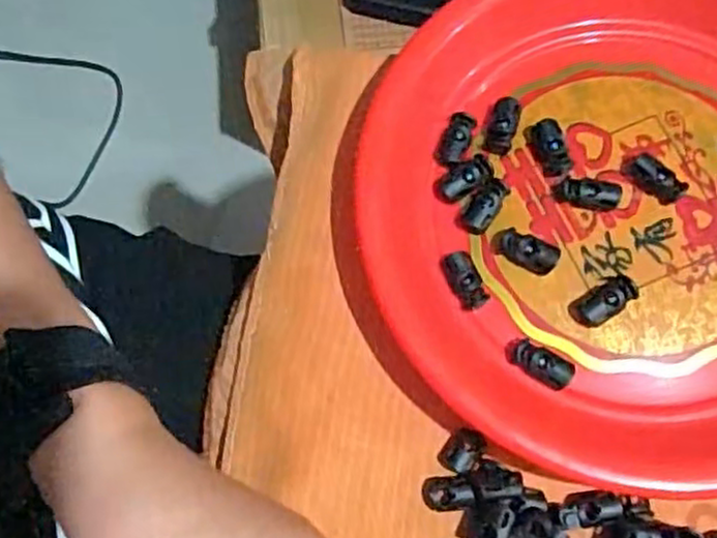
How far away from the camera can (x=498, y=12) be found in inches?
15.13

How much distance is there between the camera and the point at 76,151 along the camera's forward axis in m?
0.983

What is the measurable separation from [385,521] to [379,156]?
168mm

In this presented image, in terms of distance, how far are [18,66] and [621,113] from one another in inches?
33.45

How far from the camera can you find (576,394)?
1.103 feet

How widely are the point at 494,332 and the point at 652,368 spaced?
7.3 centimetres

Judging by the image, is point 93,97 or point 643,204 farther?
point 93,97

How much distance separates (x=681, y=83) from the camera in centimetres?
38.5

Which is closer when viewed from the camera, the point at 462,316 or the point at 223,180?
the point at 462,316

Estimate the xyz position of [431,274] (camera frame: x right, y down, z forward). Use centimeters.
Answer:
(3.5, 0.3, 35.6)

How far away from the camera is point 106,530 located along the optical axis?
23.7 cm

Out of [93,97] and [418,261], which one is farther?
[93,97]

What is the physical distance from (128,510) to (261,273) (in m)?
0.167

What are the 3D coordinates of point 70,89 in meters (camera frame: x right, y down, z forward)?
(-0.375, -0.234, 0.985)

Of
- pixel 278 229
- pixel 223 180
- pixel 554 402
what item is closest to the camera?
pixel 554 402

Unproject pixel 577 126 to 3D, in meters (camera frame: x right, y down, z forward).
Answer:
(0.109, -0.071, 0.376)

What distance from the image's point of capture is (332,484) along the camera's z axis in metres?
0.342

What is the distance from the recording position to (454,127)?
37.4 centimetres

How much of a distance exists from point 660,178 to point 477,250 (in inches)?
3.67

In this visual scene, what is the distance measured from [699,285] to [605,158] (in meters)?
0.074

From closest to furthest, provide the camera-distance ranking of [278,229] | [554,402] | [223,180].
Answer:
1. [554,402]
2. [278,229]
3. [223,180]

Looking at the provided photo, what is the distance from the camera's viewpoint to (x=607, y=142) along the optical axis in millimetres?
376

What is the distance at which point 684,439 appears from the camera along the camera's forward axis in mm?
326
